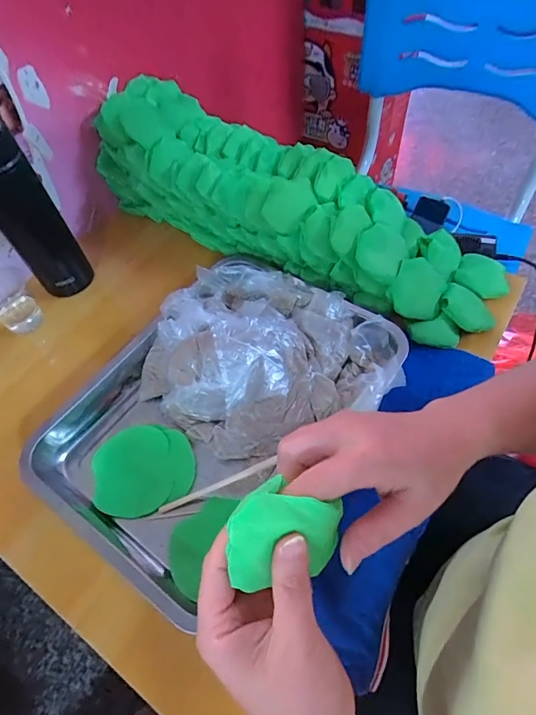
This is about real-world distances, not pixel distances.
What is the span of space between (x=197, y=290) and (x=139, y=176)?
0.266m

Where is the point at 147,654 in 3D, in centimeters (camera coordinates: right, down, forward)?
(-10.2, 25.3, 35.1)

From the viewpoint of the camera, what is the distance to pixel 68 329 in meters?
0.642

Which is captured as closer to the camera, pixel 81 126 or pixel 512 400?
pixel 512 400

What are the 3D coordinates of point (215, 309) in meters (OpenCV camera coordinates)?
(-0.061, -0.056, 0.484)

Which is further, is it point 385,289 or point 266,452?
point 385,289

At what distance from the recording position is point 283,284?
0.488m

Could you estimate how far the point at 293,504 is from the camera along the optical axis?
20.9cm

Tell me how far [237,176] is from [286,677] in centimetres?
54.8

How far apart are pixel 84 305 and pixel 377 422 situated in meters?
0.545

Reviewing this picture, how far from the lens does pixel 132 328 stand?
2.191ft

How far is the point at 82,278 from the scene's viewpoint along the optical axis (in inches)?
23.81

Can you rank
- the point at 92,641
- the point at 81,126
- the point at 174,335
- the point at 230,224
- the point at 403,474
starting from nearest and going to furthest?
the point at 403,474 < the point at 92,641 < the point at 174,335 < the point at 230,224 < the point at 81,126

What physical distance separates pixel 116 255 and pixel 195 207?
0.549 ft

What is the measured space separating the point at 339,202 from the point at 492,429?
1.139 ft

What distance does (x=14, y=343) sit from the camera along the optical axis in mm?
608

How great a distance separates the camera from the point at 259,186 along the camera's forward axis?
1.747 feet

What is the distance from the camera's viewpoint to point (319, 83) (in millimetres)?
1299

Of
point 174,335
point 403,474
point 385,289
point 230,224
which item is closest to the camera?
point 403,474

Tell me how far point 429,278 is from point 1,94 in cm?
60.7

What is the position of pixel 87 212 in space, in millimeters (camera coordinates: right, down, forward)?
(-288, -231, 656)

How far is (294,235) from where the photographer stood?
20.16 inches

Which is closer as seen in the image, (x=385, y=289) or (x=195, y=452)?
(x=195, y=452)
